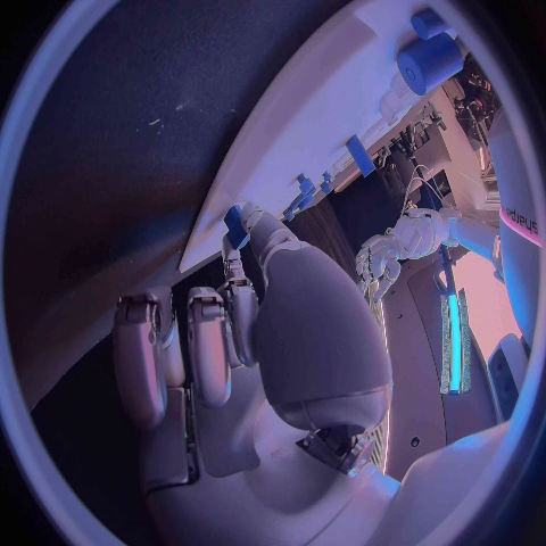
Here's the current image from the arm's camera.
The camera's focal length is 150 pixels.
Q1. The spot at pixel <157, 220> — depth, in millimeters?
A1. 76 millimeters

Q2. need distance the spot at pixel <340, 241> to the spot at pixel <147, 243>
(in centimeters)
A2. 228.9 centimeters

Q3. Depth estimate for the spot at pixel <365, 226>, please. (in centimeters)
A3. 230.0 centimeters

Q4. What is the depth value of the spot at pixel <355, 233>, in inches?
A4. 96.1 inches

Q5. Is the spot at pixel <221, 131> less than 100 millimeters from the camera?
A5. yep

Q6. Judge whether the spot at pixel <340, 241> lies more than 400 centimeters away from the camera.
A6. nope

